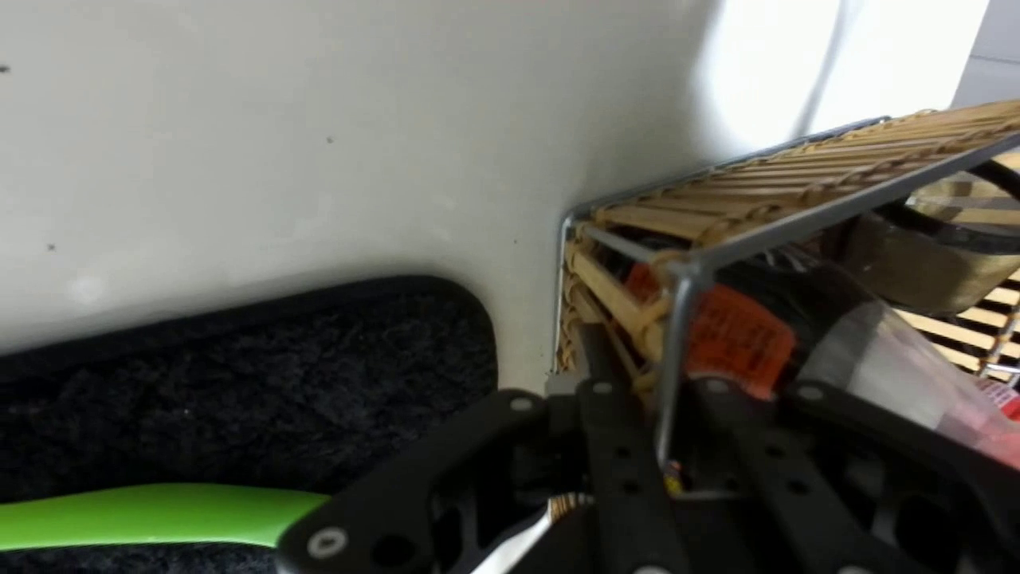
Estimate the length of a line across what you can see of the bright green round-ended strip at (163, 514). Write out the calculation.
Physical span ≈ 1.4 cm
Edge pixels: (163, 484), (164, 543)
Span in the image = √((164 - 163)² + (543 - 484)²) = 59 px
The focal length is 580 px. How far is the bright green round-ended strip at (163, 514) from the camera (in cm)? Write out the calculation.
Distance = focal length × physical span / span in the image = 580 × 1.4 / 59 = 13.8 cm
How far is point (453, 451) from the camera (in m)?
0.10
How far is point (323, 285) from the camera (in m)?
0.17
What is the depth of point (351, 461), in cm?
19.0
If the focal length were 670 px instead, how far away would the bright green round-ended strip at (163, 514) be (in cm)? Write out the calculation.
Distance = focal length × physical span / span in the image = 670 × 1.4 / 59 = 15.9 cm
